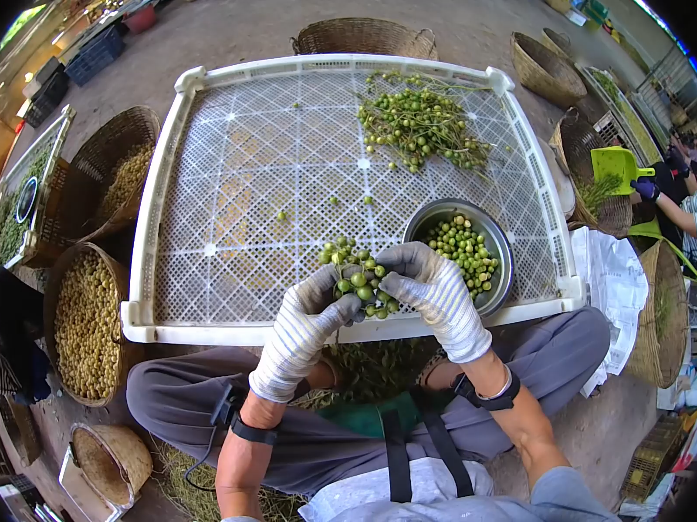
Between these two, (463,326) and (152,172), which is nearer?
(463,326)

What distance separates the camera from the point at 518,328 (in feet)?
2.34

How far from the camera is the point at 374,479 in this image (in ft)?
0.95

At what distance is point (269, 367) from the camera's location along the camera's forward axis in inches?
9.60

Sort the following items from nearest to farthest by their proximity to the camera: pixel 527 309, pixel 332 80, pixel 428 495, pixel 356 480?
pixel 428 495
pixel 356 480
pixel 527 309
pixel 332 80

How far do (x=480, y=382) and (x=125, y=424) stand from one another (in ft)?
3.58

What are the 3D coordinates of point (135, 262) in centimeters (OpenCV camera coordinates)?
(-35.3, -0.1, 34.3)

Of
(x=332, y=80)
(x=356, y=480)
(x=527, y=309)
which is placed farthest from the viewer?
(x=332, y=80)

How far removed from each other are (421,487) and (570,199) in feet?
2.91

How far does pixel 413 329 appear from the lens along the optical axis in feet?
1.14

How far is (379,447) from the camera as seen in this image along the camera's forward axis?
1.160 ft

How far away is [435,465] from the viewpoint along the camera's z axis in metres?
0.30

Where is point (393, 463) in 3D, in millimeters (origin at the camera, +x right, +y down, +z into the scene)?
(72, 301, 312)

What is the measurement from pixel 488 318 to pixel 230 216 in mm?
438

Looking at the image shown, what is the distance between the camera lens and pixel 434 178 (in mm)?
458

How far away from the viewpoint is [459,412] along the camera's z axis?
1.260 ft

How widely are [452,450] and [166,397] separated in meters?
0.44

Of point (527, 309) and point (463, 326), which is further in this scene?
point (527, 309)

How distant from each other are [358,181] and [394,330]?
25.2cm

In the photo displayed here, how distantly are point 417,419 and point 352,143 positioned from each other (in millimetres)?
574

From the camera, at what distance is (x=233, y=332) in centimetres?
32.7

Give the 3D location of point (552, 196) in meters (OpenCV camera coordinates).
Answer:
(0.424, -0.138, 0.424)

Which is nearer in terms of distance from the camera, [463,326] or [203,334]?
[463,326]
